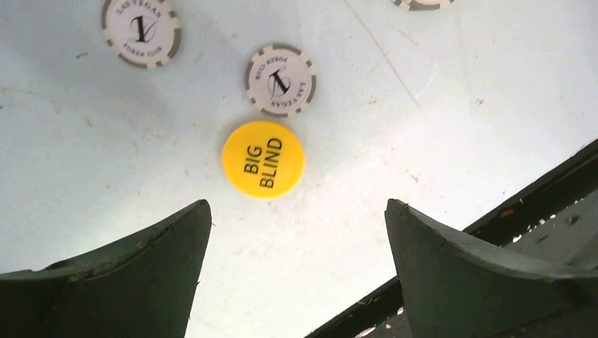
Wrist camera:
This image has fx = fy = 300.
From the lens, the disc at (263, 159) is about 18.4 cm away.
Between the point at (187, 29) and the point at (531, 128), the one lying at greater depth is the point at (531, 128).
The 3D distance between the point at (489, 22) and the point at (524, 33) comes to 2.2 cm.
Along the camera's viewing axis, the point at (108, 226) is 20.4 cm out.
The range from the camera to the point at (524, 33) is 16.5 cm.
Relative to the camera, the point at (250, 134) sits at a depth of 17.9 cm.
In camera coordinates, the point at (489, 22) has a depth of 16.3 cm.
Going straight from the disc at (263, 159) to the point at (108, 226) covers 11.9 cm.
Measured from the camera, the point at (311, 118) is 18.1 cm away.
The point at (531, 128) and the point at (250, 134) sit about 17.2 cm from each other.
